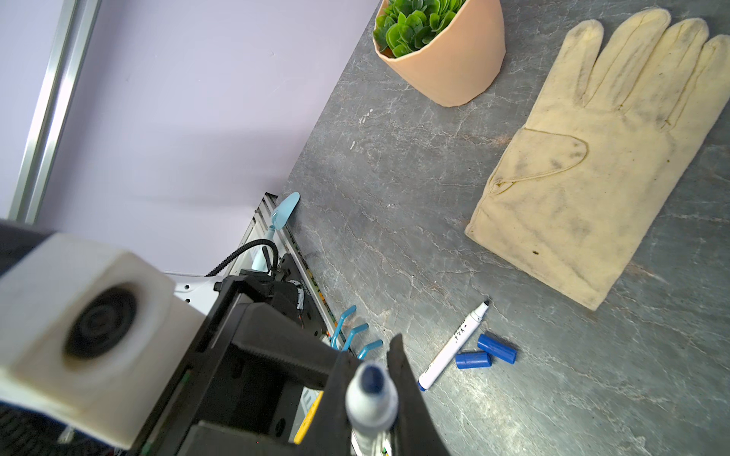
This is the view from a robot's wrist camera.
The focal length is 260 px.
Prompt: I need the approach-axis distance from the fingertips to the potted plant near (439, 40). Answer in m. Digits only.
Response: 0.232

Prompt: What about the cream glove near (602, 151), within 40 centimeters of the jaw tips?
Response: Yes

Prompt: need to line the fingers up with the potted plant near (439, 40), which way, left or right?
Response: right

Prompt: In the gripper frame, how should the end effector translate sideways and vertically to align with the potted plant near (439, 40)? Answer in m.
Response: 0.071 to the right and 0.121 up

